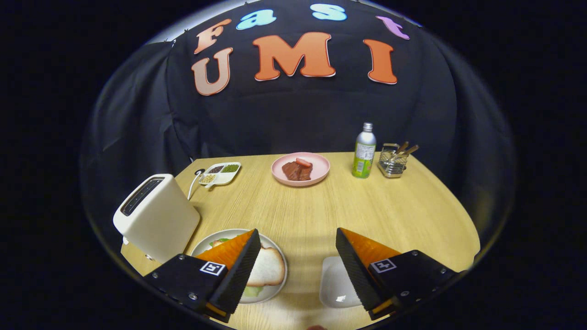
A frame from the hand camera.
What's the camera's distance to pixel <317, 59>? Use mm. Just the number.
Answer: 465
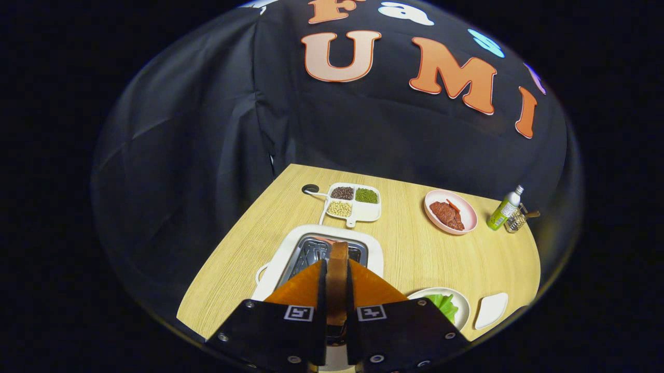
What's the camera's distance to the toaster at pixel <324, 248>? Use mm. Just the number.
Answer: 194
